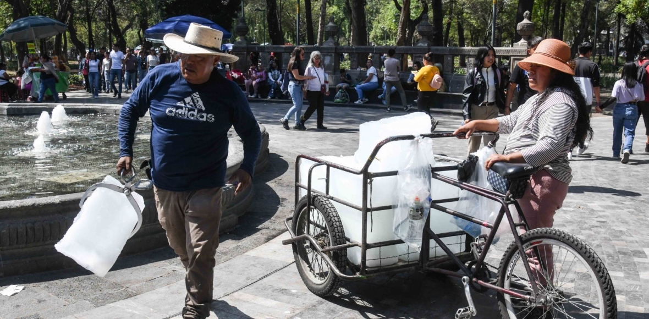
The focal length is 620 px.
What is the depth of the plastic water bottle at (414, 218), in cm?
393.4
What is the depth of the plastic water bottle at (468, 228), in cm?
400.8
